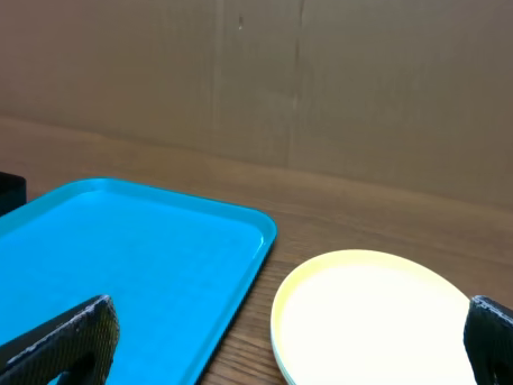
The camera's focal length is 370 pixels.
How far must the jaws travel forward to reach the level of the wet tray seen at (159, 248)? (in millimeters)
Looks like 270 mm.
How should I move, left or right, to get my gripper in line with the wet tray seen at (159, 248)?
Pretty sure it's left.
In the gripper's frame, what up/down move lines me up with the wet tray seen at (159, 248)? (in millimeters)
Go 169 mm down.
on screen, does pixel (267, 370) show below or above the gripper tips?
In the camera image, pixel (267, 370) is below the gripper tips.
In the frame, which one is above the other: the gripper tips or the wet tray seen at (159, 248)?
In the frame, the wet tray seen at (159, 248) is above the gripper tips.
